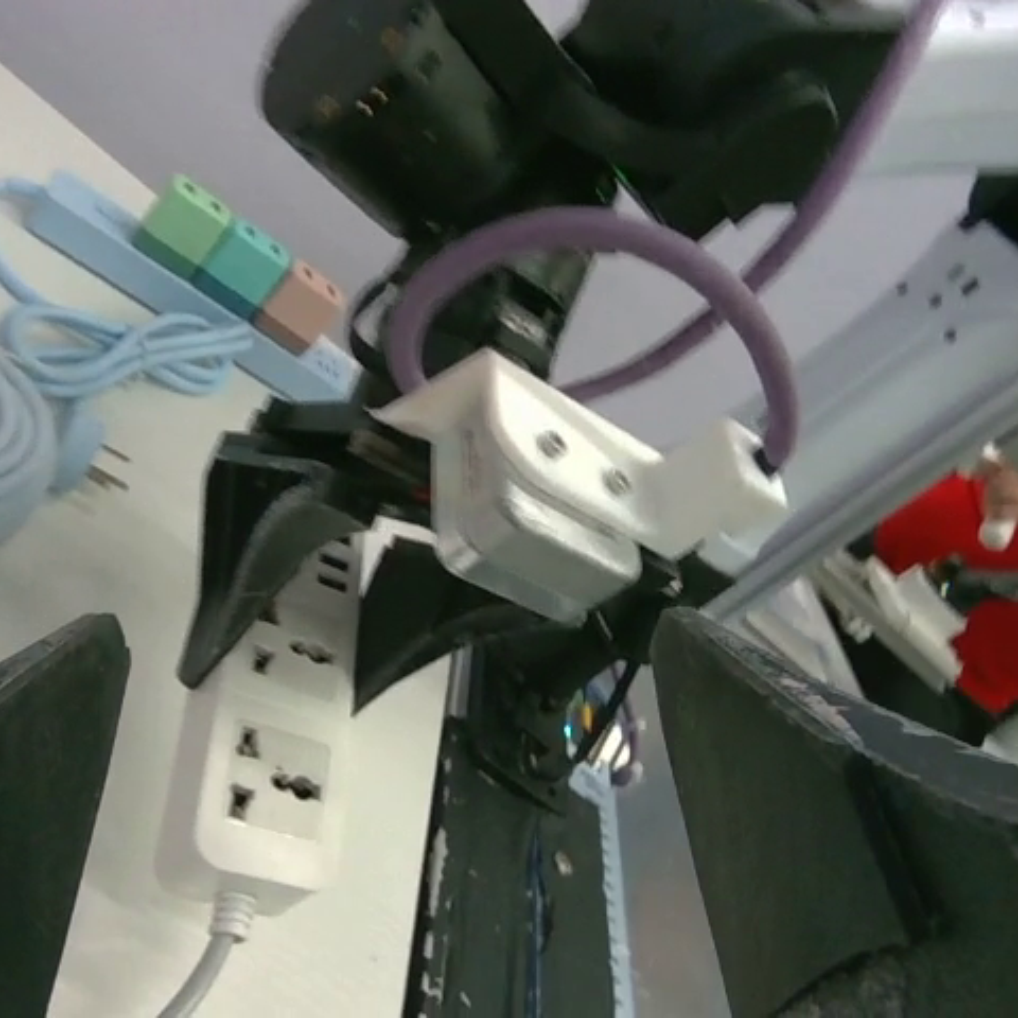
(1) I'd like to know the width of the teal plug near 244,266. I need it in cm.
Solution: 4.0 centimeters
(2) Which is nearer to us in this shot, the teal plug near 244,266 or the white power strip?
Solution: the white power strip
